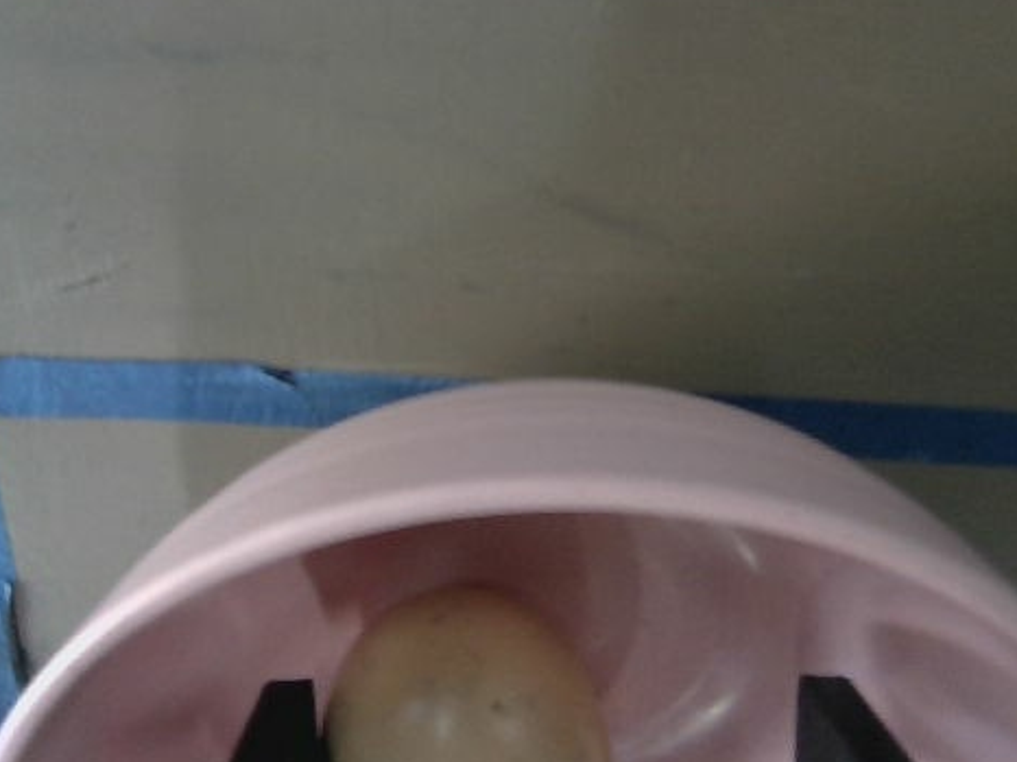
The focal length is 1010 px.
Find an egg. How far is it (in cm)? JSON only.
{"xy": [465, 739], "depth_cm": 12.8}
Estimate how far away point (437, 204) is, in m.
0.13
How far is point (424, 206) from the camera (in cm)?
13.1
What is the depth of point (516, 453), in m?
0.09
